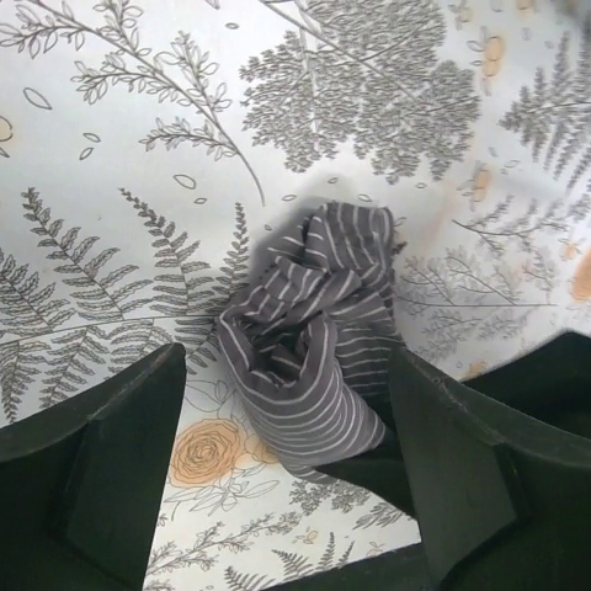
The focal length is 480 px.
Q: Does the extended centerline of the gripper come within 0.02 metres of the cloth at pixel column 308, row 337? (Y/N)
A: N
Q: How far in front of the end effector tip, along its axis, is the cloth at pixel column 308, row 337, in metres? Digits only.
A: 0.034
